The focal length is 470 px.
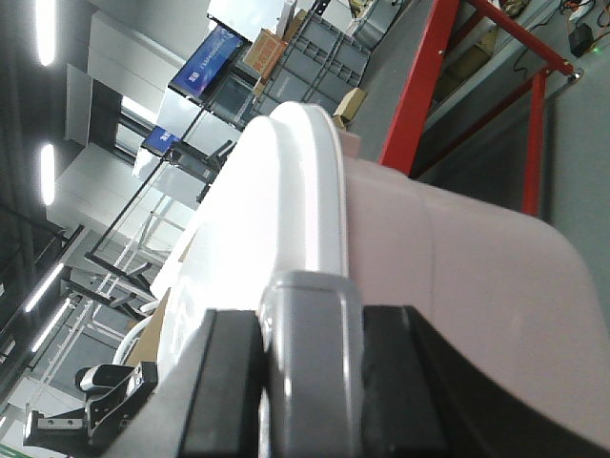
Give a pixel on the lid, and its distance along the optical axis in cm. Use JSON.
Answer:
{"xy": [258, 191], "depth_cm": 18.8}

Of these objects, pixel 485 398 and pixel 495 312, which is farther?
pixel 495 312

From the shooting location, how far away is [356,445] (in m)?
0.085

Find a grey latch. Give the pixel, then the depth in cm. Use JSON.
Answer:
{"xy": [310, 325], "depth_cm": 9.8}

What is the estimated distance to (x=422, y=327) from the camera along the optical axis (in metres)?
0.096

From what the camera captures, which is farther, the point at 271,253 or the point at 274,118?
the point at 274,118

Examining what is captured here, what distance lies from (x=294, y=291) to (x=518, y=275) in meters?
0.130

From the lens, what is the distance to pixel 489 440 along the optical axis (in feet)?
0.213

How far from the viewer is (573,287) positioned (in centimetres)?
20.5

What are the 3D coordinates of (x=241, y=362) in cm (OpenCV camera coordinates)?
(-1.2, 2.8, 8.8)

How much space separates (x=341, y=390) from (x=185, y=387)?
29 millimetres

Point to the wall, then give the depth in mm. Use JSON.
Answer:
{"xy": [477, 277], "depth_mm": 186}

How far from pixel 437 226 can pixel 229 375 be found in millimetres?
124

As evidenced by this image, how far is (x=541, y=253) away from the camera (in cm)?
20.8

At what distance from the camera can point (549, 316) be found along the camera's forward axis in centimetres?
19.3

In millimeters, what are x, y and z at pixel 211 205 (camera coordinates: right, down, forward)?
(-59, -5, 297)

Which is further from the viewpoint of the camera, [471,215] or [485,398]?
[471,215]

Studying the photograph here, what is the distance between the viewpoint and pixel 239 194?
0.230m

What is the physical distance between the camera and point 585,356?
0.192m
